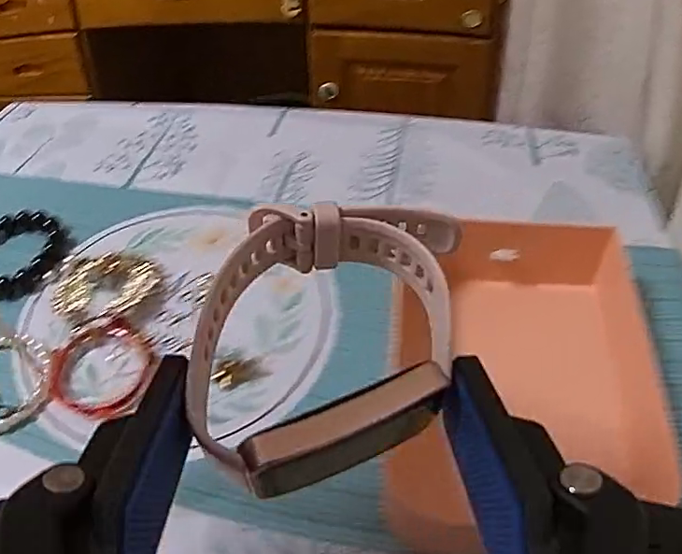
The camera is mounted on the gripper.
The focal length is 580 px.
**Question:** Along the viewing direction, how far away is the peach tray at (x=549, y=320)? Use a full sentence.
**Answer:** In camera coordinates, the peach tray at (x=549, y=320) has a depth of 32.2 cm.

**Question:** Along the viewing direction, how far away is the pale pink watch at (x=317, y=320)? Use a full sentence.
**Answer:** In camera coordinates, the pale pink watch at (x=317, y=320) has a depth of 33.2 cm.

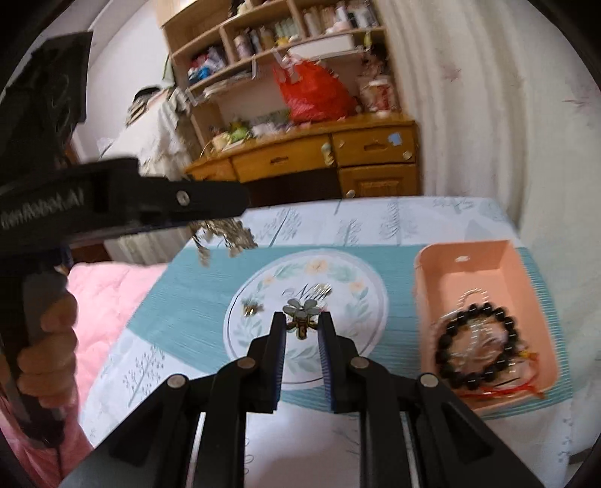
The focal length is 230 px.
**Question:** Along the viewing direction, how far away is pixel (x=393, y=109)? Use a full sentence.
**Answer:** In camera coordinates, pixel (x=393, y=109) has a depth of 84.9 cm.

**Question:** Along the viewing direction, how far away is pixel (x=399, y=125)? Use a full sentence.
**Answer:** In camera coordinates, pixel (x=399, y=125) has a depth of 71.2 cm.

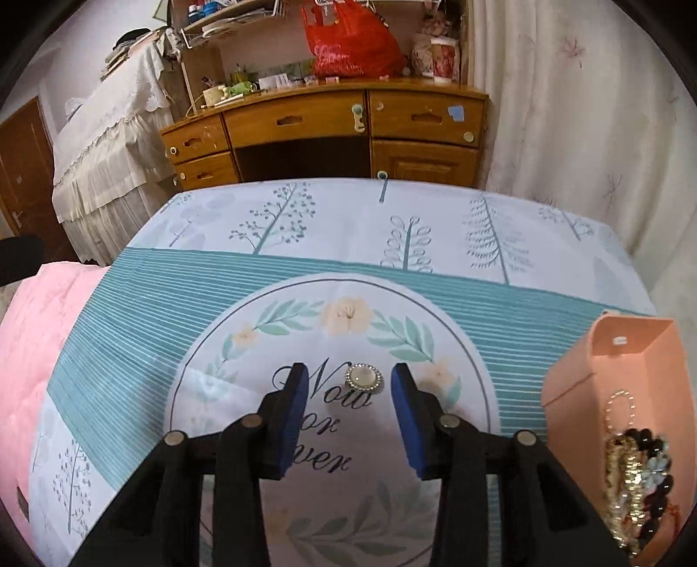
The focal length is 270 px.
**Question:** Along the viewing direction, how far away is pixel (x=145, y=361)? Use a full sentence.
**Answer:** In camera coordinates, pixel (x=145, y=361) has a depth of 16.1 cm.

**Question:** Along the viewing direction, how far away is the round brooch at (x=364, y=378)? Use a full sentence.
**Answer:** In camera coordinates, the round brooch at (x=364, y=378) has a depth of 14.4 cm.

